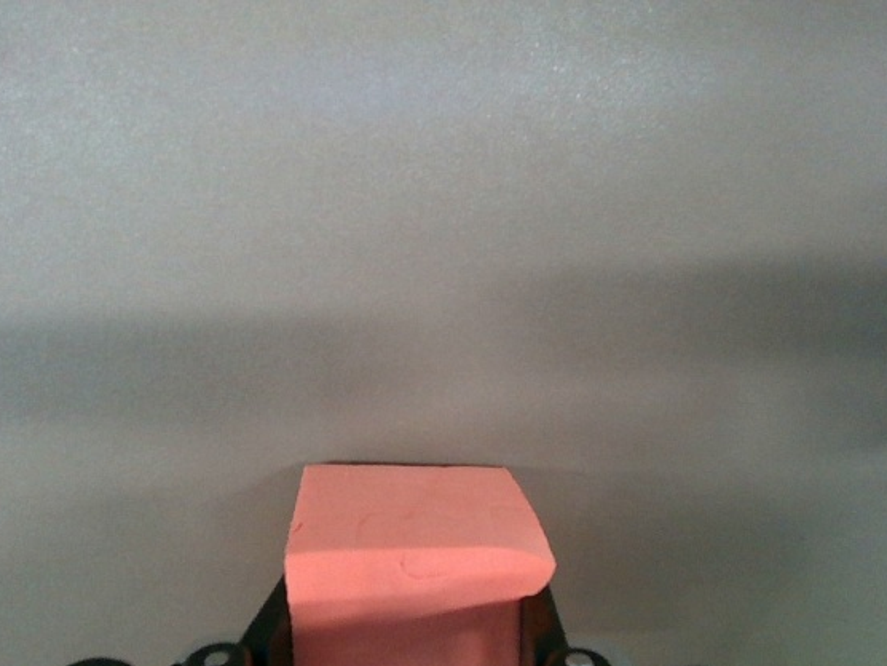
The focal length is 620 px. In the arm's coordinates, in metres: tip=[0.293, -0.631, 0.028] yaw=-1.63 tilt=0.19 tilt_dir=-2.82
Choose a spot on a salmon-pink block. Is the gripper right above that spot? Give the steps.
Salmon-pink block: pixel (413, 615)
Going straight down, the gripper lands at: (414, 624)
Offset right in the image ≈ 0.000 m
Offset up in the image ≈ 0.019 m
Image right, in the arm's axes = (cos(yaw), sin(yaw)) = (cos(-1.63), sin(-1.63)) = (-0.059, -0.998)
Image up, in the arm's axes = (-sin(yaw), cos(yaw)) = (0.998, -0.059)
Move = offset right * image right + offset up * image up = 0.000 * (-0.059, -0.998) + 0.019 * (0.998, -0.059) = (0.019, -0.001) m
Goal = tip + move = (0.293, -0.631) + (0.019, -0.001) = (0.312, -0.632) m
Length of the move = sqrt(0.019^2 + (-0.001)^2) = 0.019 m
Lined up (within 0.02 m)? 0.019 < 0.02, so yes
